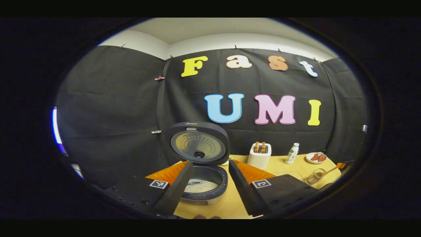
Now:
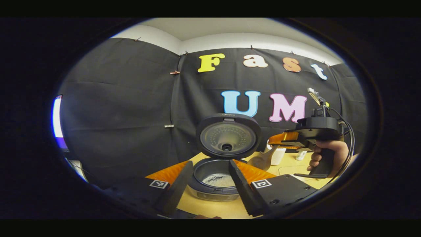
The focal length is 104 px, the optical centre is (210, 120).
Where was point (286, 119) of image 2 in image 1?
[274, 121]
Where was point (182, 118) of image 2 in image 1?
[168, 123]
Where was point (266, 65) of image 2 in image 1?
[250, 65]
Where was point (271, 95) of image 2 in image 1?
[256, 97]
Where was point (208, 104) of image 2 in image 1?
[192, 109]
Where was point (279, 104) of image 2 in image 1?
[265, 105]
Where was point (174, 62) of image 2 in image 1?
[159, 68]
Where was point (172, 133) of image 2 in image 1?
[160, 139]
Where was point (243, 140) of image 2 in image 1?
[213, 148]
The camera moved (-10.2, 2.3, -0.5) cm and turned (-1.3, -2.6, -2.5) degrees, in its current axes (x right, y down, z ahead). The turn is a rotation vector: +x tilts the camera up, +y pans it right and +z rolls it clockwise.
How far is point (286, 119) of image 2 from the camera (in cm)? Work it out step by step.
Match in image 1: (274, 121)
Lens distortion: too large to triangulate
Estimated depth ~ 71.0 cm
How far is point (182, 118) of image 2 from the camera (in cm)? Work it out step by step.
Match in image 1: (168, 123)
Lens distortion: small
Corrected for the turn = (168, 123) rotated by (1.3, 2.6, 2.5) degrees = (173, 119)
Disparity in x = 173 - 182 = -9 px, too small to triangulate
Estimated depth ~ 107.1 cm
